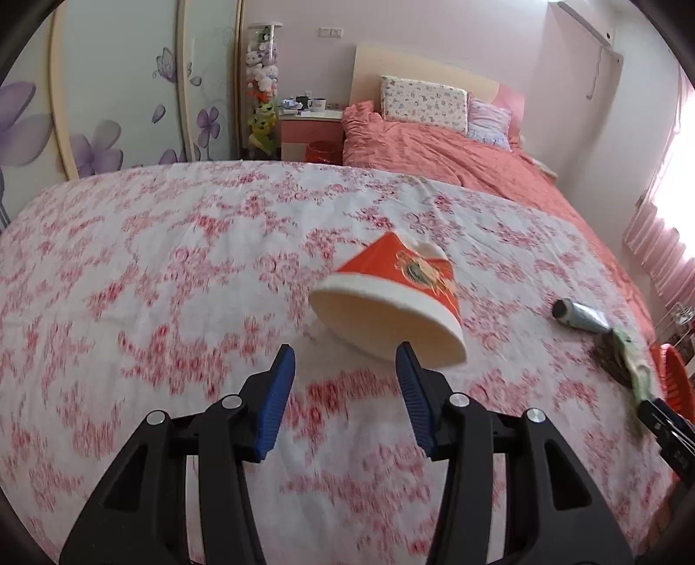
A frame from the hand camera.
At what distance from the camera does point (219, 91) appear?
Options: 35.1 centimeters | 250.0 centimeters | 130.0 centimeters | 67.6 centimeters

130.0 centimeters

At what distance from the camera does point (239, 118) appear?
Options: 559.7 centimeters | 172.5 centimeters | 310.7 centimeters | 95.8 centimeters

172.5 centimeters

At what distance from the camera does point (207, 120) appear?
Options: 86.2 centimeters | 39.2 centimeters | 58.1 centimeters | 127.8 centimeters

127.8 centimeters

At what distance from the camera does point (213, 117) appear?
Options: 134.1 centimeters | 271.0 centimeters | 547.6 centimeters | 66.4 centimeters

134.1 centimeters

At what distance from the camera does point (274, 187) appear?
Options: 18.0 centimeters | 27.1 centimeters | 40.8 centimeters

27.1 centimeters

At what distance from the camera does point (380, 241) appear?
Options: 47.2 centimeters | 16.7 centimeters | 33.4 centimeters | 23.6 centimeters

16.7 centimeters

